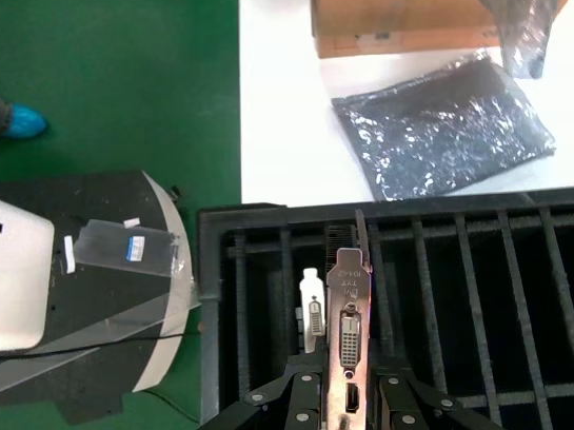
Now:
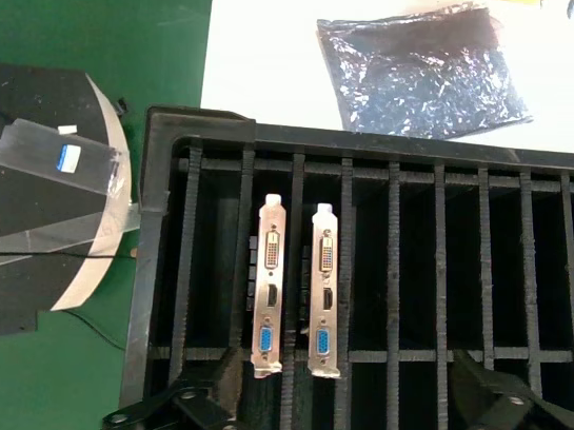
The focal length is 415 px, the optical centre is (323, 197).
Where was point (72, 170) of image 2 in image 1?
[139, 258]
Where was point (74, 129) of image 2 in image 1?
[137, 221]
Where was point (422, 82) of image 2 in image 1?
[437, 136]
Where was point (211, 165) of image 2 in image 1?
[254, 249]
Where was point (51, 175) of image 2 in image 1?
[122, 266]
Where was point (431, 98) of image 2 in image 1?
[448, 149]
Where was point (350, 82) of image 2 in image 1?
[370, 149]
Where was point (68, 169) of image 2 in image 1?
[136, 257]
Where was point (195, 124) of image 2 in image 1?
[236, 218]
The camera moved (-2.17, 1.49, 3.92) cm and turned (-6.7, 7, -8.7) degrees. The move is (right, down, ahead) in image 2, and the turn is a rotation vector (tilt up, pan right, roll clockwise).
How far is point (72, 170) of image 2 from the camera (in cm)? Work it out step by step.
In image 1: (139, 258)
Lens distortion: small
Corrected for the turn = (139, 258) rotated by (6.7, -7, 8.7) degrees = (72, 177)
Parallax in y = 177 - 170 = 7 px, too small to triangulate
Depth by eye ≈ 84.1 cm
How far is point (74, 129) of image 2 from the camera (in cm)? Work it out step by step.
In image 1: (137, 221)
Lens distortion: small
Corrected for the turn = (137, 221) rotated by (6.7, -7, 8.7) degrees = (74, 138)
Parallax in y = 138 - 129 = 9 px, too small to triangulate
Depth by eye ≈ 85.8 cm
